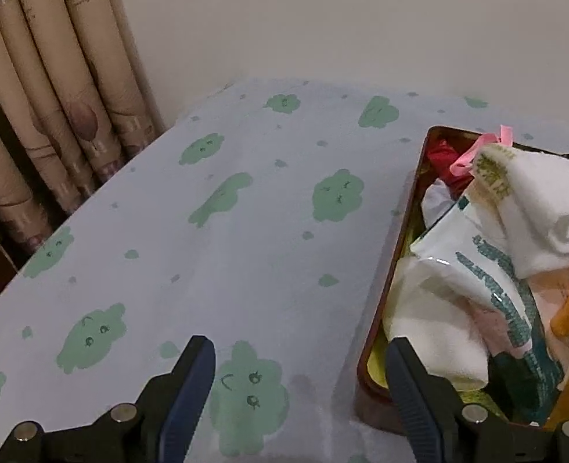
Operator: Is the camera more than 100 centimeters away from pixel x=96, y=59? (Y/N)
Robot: N
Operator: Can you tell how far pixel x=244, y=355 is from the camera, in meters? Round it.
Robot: 0.20 meters from the camera.
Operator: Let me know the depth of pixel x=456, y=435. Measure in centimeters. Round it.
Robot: Roughly 6 centimeters.
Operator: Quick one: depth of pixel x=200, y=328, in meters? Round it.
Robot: 0.22 meters, roughly.
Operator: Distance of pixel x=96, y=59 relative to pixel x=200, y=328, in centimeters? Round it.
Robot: It comes to 59 centimeters.
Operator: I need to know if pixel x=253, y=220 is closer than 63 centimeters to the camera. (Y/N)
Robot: Y
